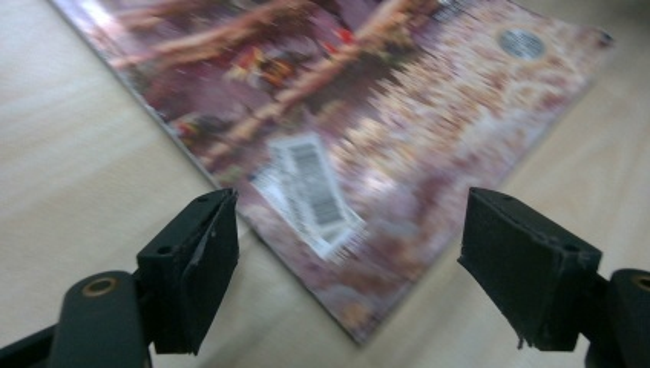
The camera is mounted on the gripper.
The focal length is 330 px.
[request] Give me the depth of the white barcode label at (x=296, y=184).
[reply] 0.120 meters
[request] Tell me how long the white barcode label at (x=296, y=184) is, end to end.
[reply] 0.045 meters
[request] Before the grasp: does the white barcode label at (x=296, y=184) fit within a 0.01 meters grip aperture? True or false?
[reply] false
